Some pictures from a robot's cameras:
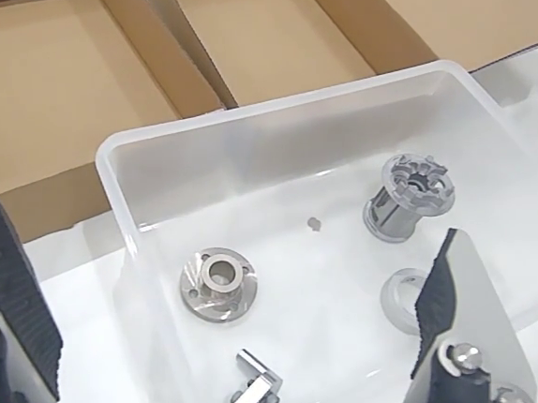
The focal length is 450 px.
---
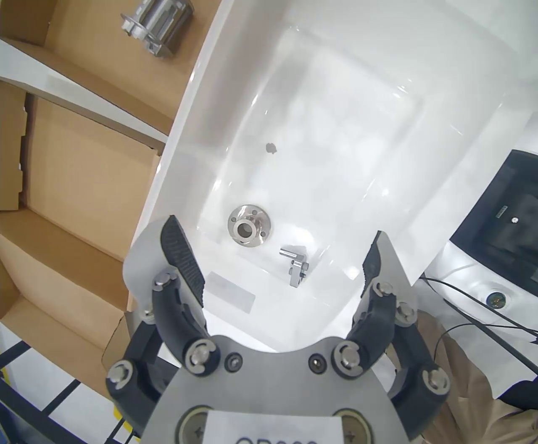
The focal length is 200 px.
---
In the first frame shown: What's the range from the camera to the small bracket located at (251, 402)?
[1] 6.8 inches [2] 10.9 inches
[2]
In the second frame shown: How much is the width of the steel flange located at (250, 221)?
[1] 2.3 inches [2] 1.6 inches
[1]
